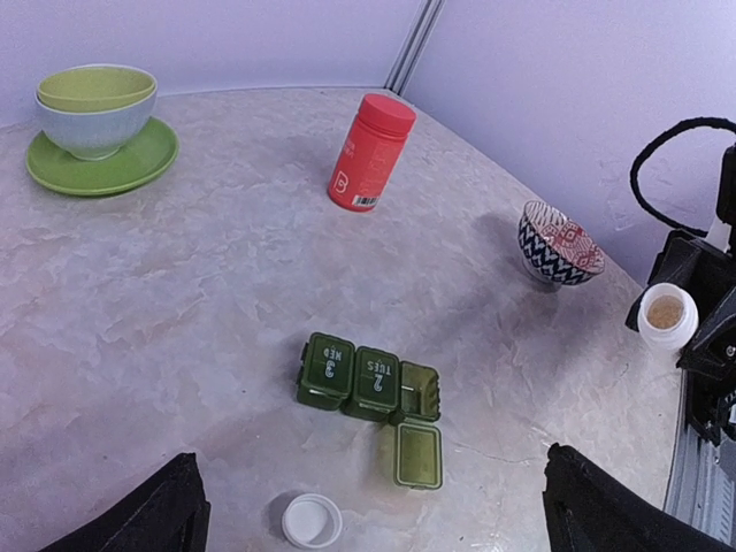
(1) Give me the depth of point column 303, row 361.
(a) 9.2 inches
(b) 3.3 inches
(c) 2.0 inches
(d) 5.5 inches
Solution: a
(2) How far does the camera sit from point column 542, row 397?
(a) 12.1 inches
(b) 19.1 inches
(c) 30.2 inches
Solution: a
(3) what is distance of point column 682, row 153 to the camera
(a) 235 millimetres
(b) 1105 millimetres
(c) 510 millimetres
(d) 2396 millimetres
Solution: c
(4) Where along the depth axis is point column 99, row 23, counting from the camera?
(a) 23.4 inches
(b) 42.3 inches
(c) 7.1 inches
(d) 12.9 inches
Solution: d
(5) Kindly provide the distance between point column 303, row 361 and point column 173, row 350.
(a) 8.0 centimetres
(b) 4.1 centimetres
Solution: a
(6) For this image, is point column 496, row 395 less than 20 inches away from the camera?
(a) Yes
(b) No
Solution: a
